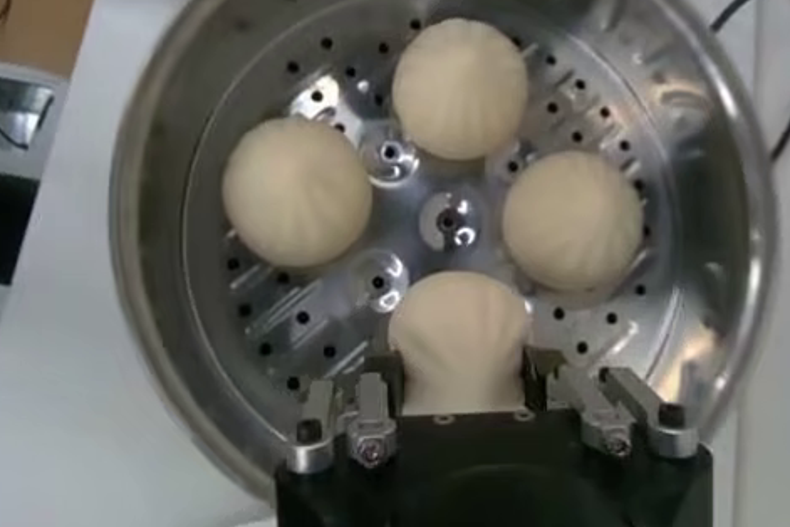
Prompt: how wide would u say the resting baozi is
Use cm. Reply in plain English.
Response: I'd estimate 7.4 cm.

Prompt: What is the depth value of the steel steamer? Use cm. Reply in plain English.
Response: It's about 25.4 cm away.

